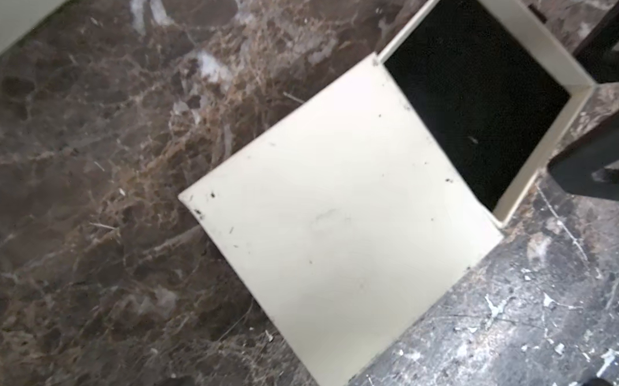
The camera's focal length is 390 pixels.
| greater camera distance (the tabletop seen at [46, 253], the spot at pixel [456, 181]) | The tabletop seen at [46, 253] |
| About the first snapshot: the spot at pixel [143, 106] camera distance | 0.170 meters |
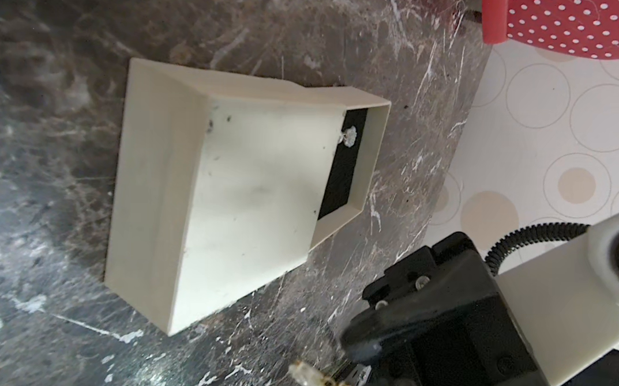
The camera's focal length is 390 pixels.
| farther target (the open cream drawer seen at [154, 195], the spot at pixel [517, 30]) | The spot at pixel [517, 30] |
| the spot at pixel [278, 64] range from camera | 0.190 meters |
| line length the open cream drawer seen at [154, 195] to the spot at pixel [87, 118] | 0.028 meters |
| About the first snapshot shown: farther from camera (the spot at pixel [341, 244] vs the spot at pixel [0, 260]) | The spot at pixel [0, 260] |
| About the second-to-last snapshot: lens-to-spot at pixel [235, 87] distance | 0.171 meters |
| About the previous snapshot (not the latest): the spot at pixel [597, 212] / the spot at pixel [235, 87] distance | 0.180 meters |
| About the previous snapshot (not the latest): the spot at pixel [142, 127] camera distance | 0.169 meters |
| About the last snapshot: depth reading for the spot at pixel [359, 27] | 0.236 meters |
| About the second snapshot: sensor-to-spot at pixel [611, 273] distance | 0.132 meters |
